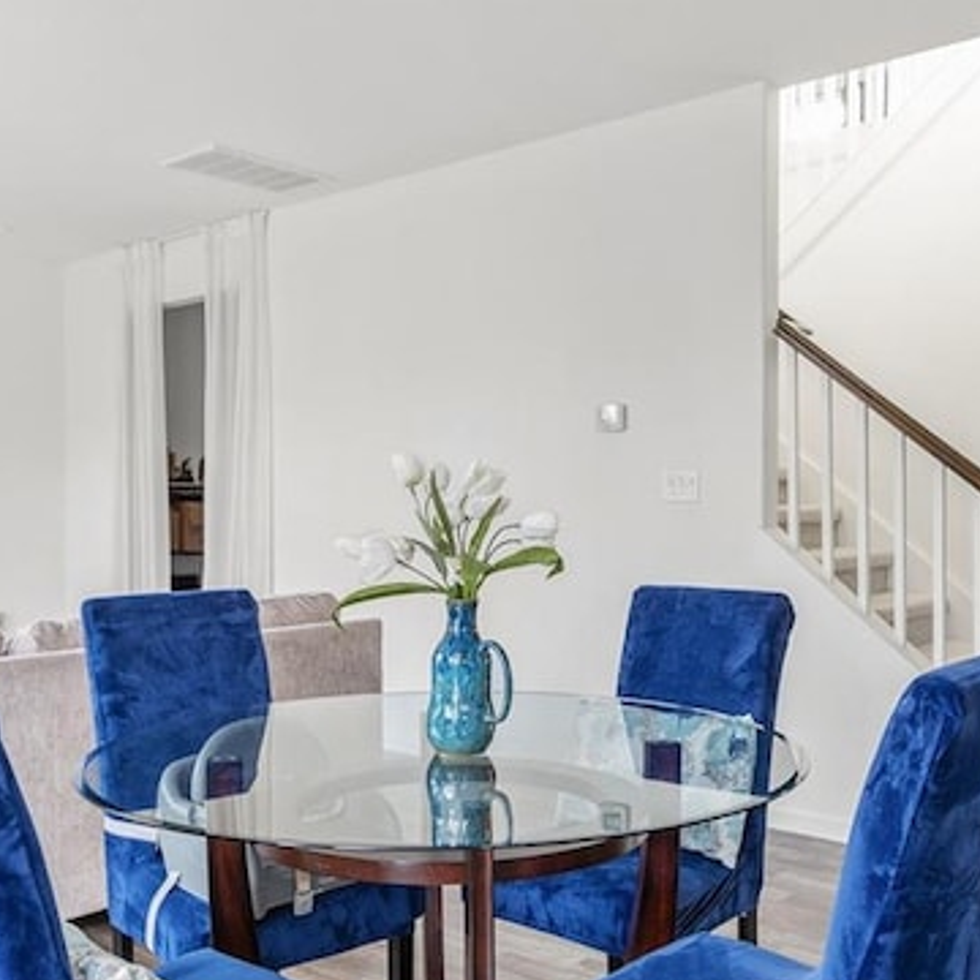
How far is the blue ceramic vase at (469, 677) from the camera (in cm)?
205.1
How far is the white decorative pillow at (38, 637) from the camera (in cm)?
298.4
